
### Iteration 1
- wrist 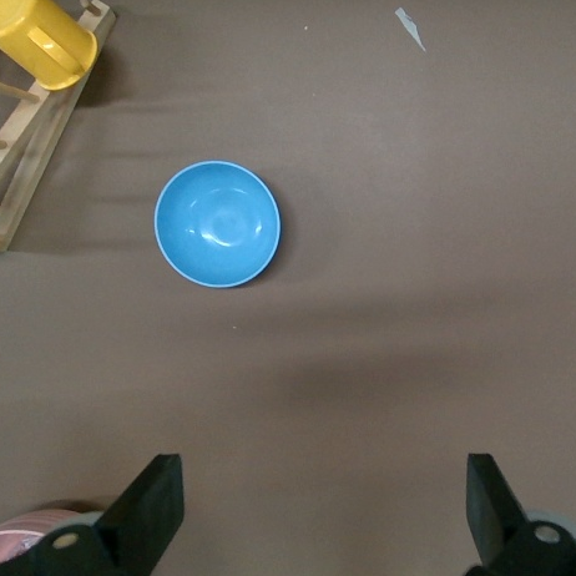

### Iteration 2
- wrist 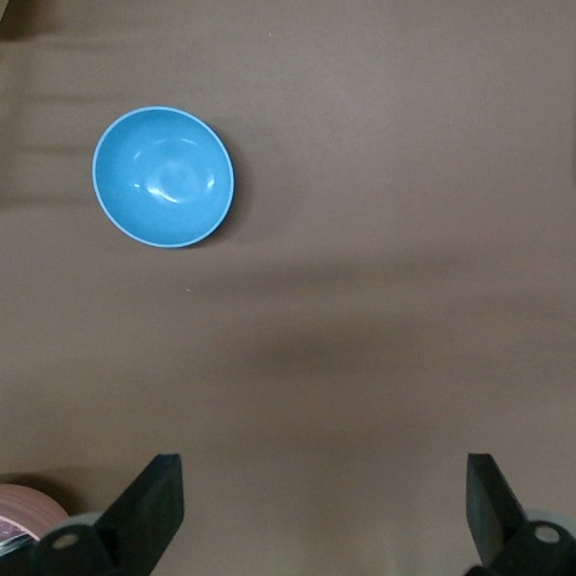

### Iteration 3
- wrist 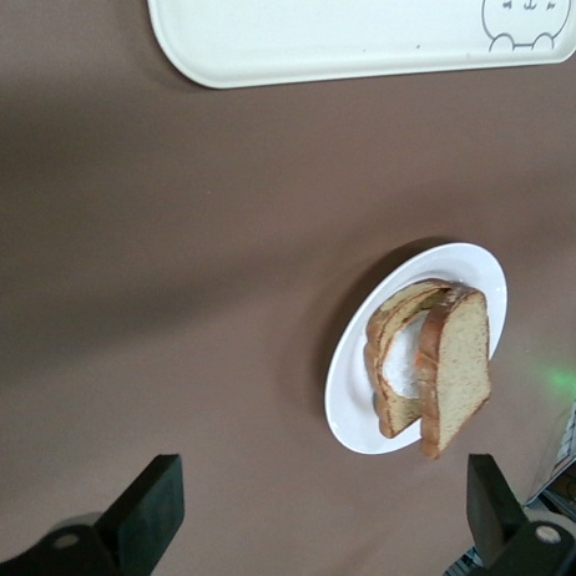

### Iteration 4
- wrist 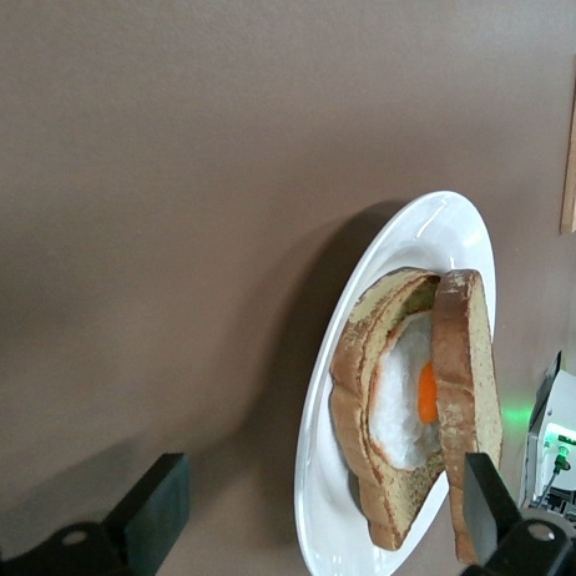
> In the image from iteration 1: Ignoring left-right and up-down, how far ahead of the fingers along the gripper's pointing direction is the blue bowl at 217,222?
399 mm
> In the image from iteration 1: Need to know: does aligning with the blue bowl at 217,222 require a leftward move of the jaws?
Yep
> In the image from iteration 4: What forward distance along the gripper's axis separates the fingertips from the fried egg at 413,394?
93 mm
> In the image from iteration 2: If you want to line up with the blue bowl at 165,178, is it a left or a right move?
Left
